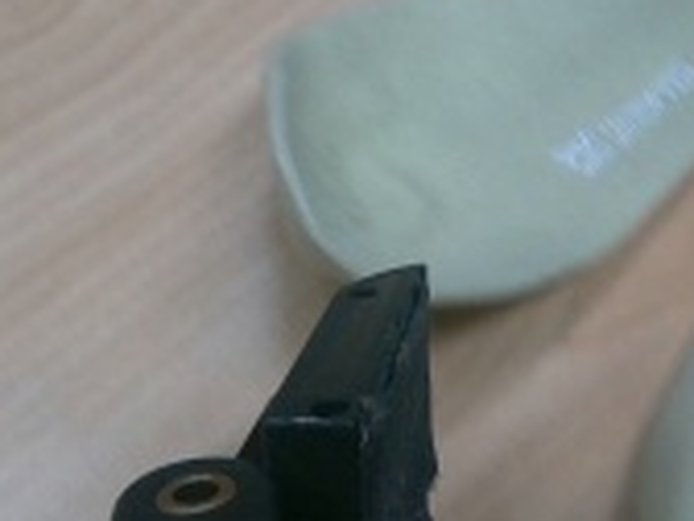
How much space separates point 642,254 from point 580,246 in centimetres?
1.3

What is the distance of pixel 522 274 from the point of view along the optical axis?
17.3 cm

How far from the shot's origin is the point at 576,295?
6.72 inches

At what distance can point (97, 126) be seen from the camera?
19.4cm

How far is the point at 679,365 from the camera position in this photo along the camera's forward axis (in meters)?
0.162

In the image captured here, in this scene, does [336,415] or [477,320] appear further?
[477,320]

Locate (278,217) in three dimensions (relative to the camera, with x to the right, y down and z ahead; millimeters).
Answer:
(-12, -8, 181)

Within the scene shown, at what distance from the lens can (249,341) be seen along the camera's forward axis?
16.6cm

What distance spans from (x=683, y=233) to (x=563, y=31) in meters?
0.061

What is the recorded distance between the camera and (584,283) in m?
0.172

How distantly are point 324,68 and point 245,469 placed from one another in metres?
0.137

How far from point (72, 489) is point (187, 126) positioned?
0.254 ft

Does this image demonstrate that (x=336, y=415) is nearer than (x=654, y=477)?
Yes

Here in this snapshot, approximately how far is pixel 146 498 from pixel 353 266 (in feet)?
0.330

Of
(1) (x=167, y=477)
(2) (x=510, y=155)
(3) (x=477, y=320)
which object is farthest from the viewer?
(2) (x=510, y=155)

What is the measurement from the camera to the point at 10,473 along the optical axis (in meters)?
0.154

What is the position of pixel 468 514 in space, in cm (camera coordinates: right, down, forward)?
(2.0, 4.3, 14.7)

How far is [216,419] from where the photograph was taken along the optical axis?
158mm

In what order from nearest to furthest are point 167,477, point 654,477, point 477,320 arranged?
point 167,477 < point 654,477 < point 477,320

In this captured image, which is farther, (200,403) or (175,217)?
(175,217)

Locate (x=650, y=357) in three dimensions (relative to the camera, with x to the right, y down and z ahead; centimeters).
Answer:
(5.7, 1.8, 16.3)

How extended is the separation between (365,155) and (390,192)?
0.011m

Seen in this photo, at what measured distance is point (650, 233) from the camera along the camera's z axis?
0.586 ft
